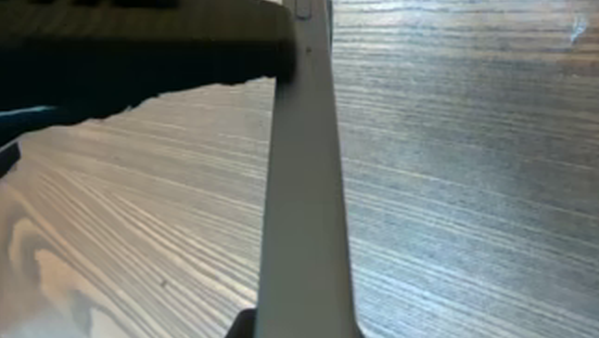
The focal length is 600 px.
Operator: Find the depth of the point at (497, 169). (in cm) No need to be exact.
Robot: Around 20 cm.
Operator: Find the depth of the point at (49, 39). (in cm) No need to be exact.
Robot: Around 6 cm.
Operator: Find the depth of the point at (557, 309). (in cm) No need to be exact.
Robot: Around 20 cm.
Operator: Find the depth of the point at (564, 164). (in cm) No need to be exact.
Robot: Around 19 cm.
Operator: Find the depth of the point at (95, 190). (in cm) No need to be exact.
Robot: Around 46 cm.
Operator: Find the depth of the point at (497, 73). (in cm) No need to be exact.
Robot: Around 20 cm.
